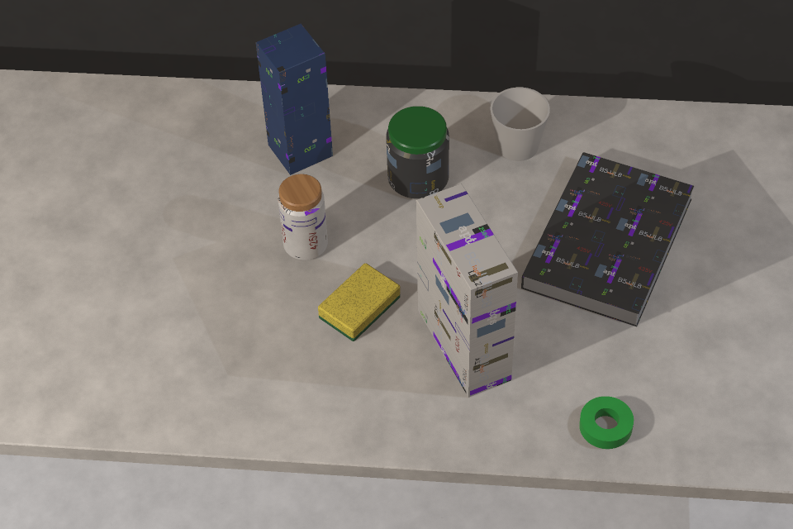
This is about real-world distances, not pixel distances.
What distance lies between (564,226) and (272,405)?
0.486 meters

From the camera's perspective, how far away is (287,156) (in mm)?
2400

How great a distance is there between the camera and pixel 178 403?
2184 mm

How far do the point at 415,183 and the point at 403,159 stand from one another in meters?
0.049

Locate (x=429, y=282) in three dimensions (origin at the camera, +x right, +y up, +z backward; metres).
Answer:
(0.043, -0.023, -2.163)

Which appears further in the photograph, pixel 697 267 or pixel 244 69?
pixel 244 69

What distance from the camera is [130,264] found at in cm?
233.0

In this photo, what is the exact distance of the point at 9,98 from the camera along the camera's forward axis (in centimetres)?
253.5

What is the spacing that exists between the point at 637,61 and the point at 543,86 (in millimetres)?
166

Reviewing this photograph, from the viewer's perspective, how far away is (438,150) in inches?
91.54

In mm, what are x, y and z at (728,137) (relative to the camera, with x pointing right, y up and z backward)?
(493, 189, -2455)

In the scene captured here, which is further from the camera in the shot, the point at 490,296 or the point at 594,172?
the point at 594,172

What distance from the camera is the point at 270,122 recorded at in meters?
2.401

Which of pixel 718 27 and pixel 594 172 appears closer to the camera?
pixel 594 172

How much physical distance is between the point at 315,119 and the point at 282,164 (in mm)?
106

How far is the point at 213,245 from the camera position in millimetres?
2349

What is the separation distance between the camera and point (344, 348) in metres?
2.234
